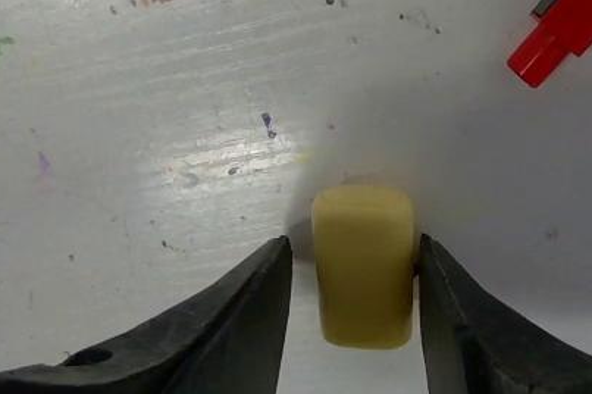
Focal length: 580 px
From the middle of the image, which direction, right or left, should a sideways sweep go so that it reaches the border having never met the red cap at [586, 3]?
Left
From the camera's view, is it untrue that the stubby yellow cap at [363, 268] is not to the right of the red cap at [586, 3]?
No
